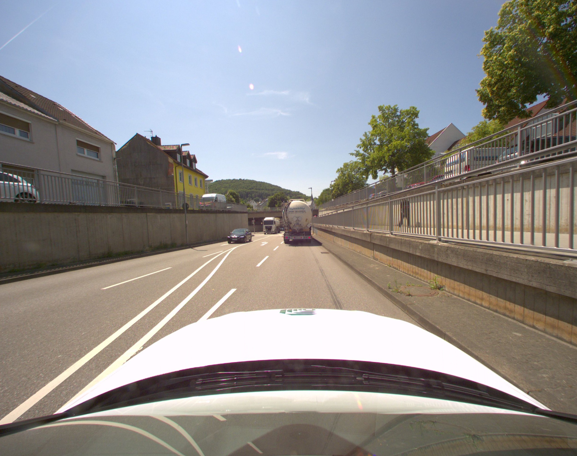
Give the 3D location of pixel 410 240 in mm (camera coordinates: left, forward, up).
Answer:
(-3120, 5503, -303)

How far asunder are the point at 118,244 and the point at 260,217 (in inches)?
2437

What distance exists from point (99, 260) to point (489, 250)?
14185mm

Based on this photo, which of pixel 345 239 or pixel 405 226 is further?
pixel 345 239

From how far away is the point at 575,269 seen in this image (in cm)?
219

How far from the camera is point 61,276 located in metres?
7.67

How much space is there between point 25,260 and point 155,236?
7221 mm

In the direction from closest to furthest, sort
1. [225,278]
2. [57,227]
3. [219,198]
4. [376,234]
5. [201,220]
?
[225,278] < [376,234] < [57,227] < [201,220] < [219,198]

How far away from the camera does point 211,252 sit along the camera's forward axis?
1390 centimetres

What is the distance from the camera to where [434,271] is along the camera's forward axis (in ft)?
15.5

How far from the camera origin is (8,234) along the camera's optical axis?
7.62 m

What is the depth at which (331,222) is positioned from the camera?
64.2ft

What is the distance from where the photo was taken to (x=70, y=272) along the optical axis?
836 centimetres

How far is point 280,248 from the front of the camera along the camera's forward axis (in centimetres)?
1633

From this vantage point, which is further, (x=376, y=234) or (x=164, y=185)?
(x=164, y=185)

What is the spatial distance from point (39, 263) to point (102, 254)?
2.62m

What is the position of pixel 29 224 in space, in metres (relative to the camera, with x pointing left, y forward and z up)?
(9.31, 8.20, 0.12)

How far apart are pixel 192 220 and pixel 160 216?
4.65 meters

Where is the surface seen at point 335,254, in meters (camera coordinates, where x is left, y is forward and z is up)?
(-2.41, 11.17, -1.34)

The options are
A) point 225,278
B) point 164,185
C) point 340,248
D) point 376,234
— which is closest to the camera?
point 225,278

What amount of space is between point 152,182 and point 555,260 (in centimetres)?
3812

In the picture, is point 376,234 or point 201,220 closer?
point 376,234

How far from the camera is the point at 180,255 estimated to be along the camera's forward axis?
12.8 metres
